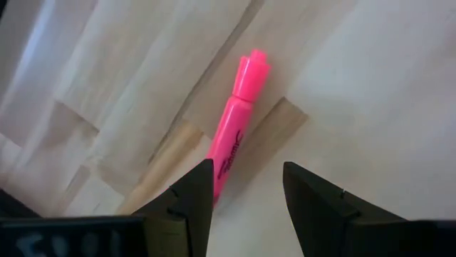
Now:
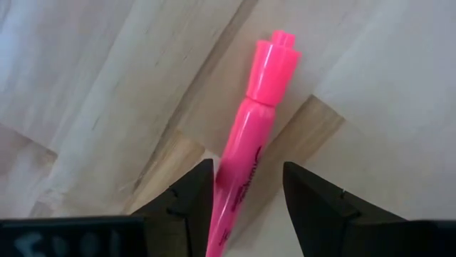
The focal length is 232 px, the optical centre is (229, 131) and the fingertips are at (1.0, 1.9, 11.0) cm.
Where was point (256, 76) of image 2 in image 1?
[239, 80]
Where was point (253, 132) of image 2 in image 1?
[235, 119]
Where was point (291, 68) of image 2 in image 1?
[263, 76]
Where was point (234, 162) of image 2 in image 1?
[221, 142]
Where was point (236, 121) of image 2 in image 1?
[224, 112]
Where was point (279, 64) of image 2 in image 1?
[254, 73]
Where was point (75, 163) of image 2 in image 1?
[110, 138]
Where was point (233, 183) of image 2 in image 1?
[220, 157]
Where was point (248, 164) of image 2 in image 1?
[231, 143]
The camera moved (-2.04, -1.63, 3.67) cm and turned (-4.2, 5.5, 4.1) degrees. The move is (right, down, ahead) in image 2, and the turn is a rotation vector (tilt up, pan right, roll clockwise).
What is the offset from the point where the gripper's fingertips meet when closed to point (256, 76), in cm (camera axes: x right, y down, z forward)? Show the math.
In image 1: (239, 80)
Lens distortion: small
Without the rotation = (239, 80) rotated by (4.2, -5.5, -4.1) degrees = (212, 62)
Shift in x = 212 - 256 = -44 px
Pixels from centre = 212 - 229 = -17 px
Depth = (focal length * move right - pixels from centre * move ahead) / shift = (232 * (-2.04) - (-17) * 3.67) / (-44) = (-473.28 - (-62.39)) / (-44) = -410.89 / (-44) = 9.3 cm
Right of the camera = (x - centre x) * depth / focal length = (256 - 229) * 9.3 / 232 = 1.1 cm
Down from the camera = (y - centre y) * depth / focal length = (76 - 131) * 9.3 / 232 = -2.2 cm
From the fingertips = (right, down, depth) - fingertips = (1.1, -2.2, 9.3) - (1.0, 1.9, 11.0) = (0.1, -4.1, -1.7) cm
If I closed now, would that point be between the fingertips? no
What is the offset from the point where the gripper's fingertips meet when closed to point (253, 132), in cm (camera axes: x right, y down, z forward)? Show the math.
In image 1: (235, 119)
Lens distortion: small
Without the rotation = (235, 119) rotated by (4.2, -5.5, -4.1) degrees = (211, 102)
Shift in x = 211 - 253 = -42 px
Pixels from centre = 211 - 229 = -18 px
Depth = (focal length * move right - pixels from centre * move ahead) / shift = (232 * (-2.04) - (-18) * 3.67) / (-42) = (-473.28 - (-66.06)) / (-42) = -407.22 / (-42) = 9.7 cm
Right of the camera = (x - centre x) * depth / focal length = (253 - 229) * 9.7 / 232 = 1.0 cm
Down from the camera = (y - centre y) * depth / focal length = (132 - 131) * 9.7 / 232 = 0.0 cm
From the fingertips = (right, down, depth) - fingertips = (1.0, 0.0, 9.7) - (1.0, 1.9, 11.0) = (0.0, -1.9, -1.3) cm
If I closed now, would that point be between the fingertips? no
